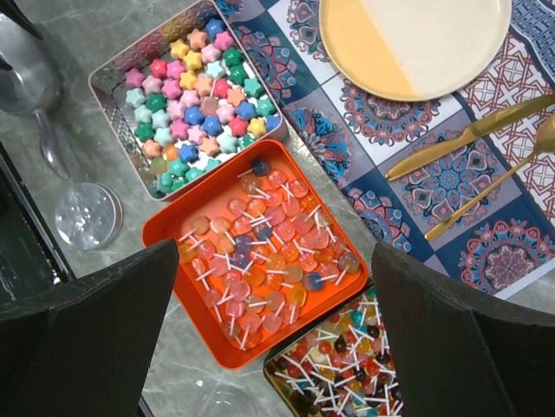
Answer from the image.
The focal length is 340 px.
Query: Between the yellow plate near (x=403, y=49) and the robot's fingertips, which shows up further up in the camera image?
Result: the yellow plate near (x=403, y=49)
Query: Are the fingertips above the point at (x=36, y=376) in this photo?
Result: yes
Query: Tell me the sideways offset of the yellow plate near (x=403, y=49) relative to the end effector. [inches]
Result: 5.5 inches right
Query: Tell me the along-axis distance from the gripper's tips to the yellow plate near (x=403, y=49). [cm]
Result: 30.3 centimeters
